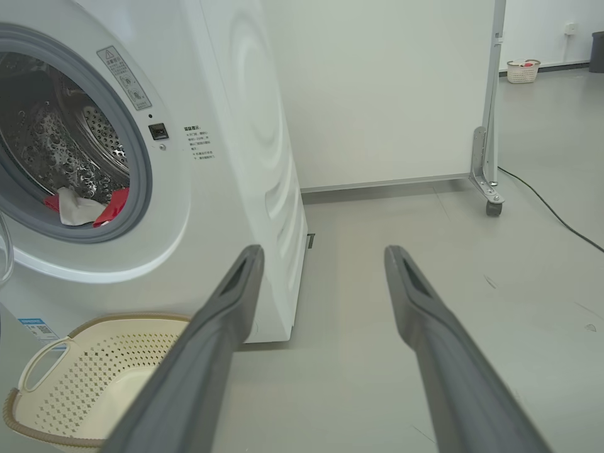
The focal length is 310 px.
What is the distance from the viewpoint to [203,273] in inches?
21.59

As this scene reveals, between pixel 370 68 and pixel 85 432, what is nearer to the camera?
pixel 85 432

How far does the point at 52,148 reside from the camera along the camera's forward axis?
1.981 ft

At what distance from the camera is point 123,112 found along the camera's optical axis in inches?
17.40

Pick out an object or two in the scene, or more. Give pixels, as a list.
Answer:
- trailing black cable (601, 250)

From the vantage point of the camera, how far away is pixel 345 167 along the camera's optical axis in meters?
1.055

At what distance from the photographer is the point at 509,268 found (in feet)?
2.388

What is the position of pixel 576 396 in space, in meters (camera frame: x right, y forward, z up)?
(0.444, 0.448, -0.274)

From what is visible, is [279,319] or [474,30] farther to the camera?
[474,30]

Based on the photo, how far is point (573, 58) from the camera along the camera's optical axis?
277.7 cm

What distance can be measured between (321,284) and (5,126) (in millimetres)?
704

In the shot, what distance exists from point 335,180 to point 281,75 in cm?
36.2

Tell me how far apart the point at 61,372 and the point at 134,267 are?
0.789 ft

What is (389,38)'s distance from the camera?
2.852 feet

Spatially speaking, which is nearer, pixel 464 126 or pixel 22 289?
pixel 22 289

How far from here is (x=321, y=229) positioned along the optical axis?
1.054 metres

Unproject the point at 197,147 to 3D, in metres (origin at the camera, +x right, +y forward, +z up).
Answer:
(-0.145, 0.439, 0.109)

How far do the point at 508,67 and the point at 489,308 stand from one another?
290.1 cm
